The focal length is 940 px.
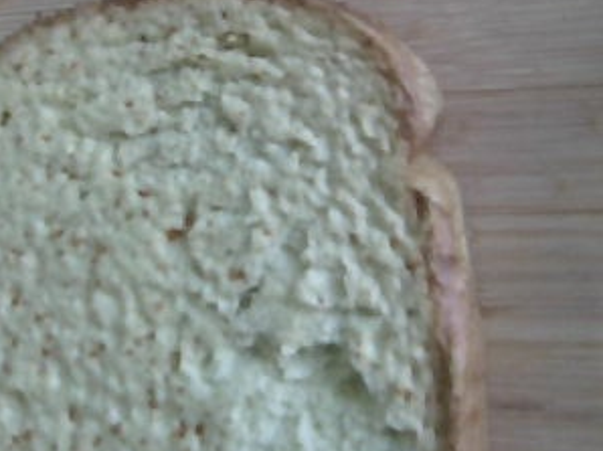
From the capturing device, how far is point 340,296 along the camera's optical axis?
0.17 meters

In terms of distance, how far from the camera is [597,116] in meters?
0.17

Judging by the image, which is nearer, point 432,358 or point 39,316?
point 432,358

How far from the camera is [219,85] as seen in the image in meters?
0.17

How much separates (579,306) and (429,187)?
0.04m

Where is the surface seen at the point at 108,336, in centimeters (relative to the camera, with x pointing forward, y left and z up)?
(17.8, 3.6, -2.1)

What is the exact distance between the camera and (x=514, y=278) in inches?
6.96

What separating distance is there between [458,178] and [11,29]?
107 mm

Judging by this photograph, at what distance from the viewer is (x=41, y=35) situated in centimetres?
18.7

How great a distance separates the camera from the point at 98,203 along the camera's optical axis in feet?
0.59

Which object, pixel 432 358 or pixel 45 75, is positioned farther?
pixel 45 75

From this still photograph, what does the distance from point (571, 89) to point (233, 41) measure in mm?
65

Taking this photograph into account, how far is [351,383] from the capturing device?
165mm

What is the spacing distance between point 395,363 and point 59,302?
2.59 inches

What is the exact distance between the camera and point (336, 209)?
166 mm

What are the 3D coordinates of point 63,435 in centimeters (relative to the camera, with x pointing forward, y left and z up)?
(18.0, 4.4, -3.9)
